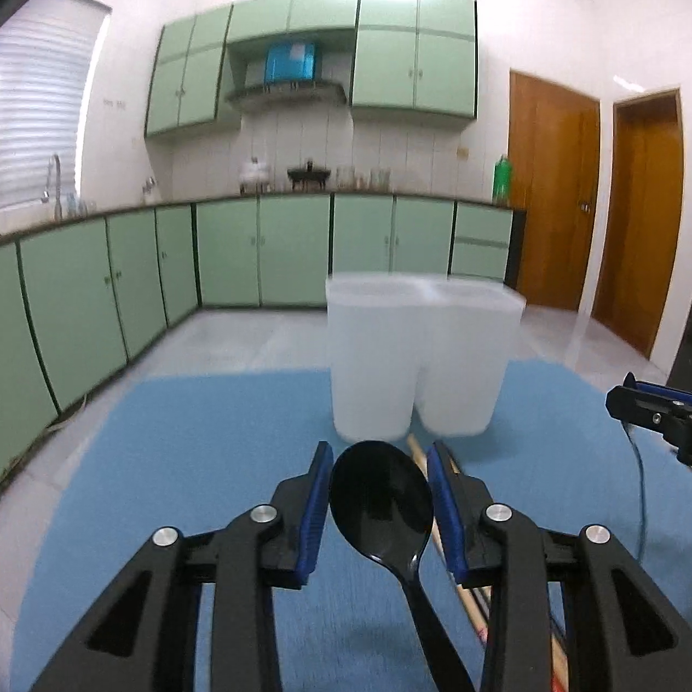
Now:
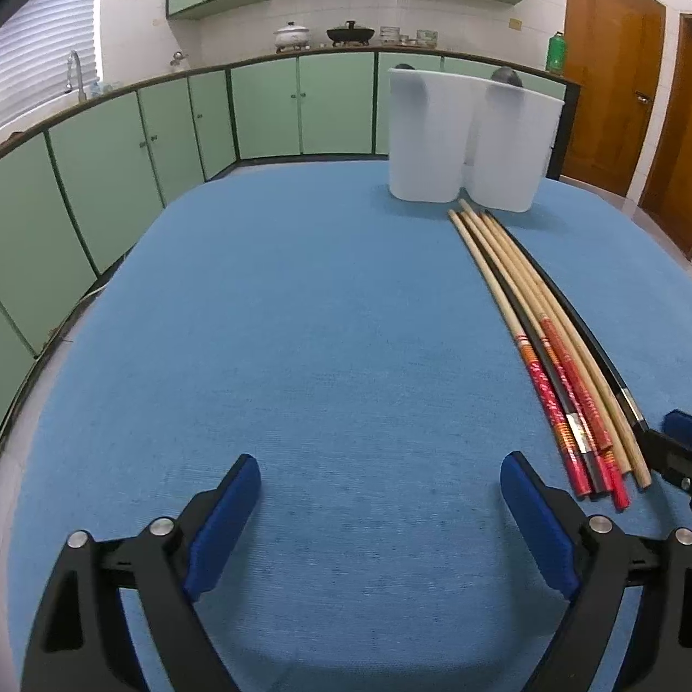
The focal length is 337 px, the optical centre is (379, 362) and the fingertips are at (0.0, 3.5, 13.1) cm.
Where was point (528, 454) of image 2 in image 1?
out of view
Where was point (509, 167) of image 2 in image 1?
[462, 388]
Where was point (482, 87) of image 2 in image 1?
[430, 307]
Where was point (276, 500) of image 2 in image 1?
out of view
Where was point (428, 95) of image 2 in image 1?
[373, 324]
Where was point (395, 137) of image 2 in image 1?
[340, 367]
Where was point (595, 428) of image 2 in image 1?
out of view
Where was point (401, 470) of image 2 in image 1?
out of view
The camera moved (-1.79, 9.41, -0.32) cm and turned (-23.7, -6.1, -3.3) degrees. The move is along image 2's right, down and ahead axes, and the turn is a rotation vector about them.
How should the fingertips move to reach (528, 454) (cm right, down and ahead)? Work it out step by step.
Match in image 1: out of view, so can't triangulate
Depth ≈ 12.9 cm
Right of the camera ≈ 6.3 cm
Down from the camera ≈ 3.9 cm
Offset = (right, down, depth) - fingertips = (6.3, 3.9, 12.9) - (0.0, 3.5, 13.1) = (6.3, 0.4, -0.2) cm
Would closing now pinch that exact spot? no
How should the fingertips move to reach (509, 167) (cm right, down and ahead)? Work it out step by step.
Match in image 1: (462, 388)
Lens distortion: too large to triangulate
Depth ≈ 24.3 cm
Right of the camera ≈ 11.4 cm
Down from the camera ≈ -17.1 cm
Offset = (right, down, depth) - fingertips = (11.4, -17.1, 24.3) - (0.0, 3.5, 13.1) = (11.4, -20.6, 11.2) cm
Would closing now pinch that exact spot? no
